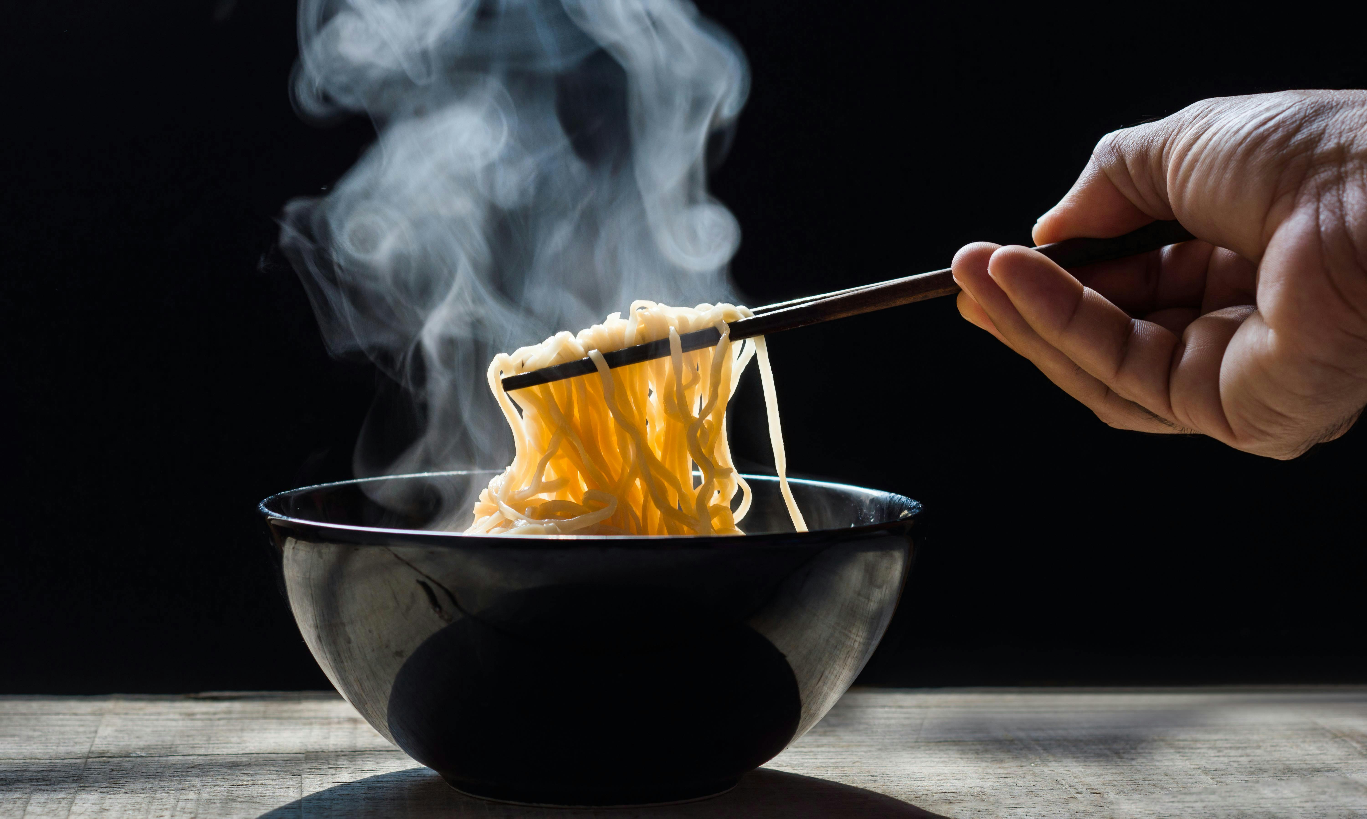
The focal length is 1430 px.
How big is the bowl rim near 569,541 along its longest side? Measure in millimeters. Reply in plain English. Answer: The longest side of the bowl rim near 569,541 is approximately 164 mm.
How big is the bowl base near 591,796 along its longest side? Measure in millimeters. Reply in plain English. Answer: The longest side of the bowl base near 591,796 is approximately 75 mm.
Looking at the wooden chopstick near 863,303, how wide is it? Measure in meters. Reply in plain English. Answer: For the wooden chopstick near 863,303, the width is 0.007 m.
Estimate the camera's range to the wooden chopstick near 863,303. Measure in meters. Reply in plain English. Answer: The camera sees the wooden chopstick near 863,303 at a depth of 0.436 m.
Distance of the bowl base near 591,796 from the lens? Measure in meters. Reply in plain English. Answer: Seen from the camera, the bowl base near 591,796 lies at a depth of 0.375 m.
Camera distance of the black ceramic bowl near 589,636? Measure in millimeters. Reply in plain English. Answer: The distance from the camera to the black ceramic bowl near 589,636 is 356 mm.
